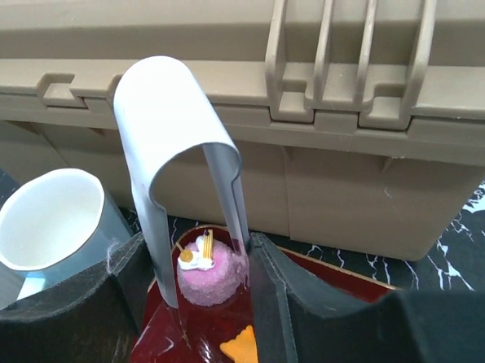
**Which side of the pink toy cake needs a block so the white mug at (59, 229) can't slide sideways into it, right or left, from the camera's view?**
Left.

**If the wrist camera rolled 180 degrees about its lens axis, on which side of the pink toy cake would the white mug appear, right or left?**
Right.

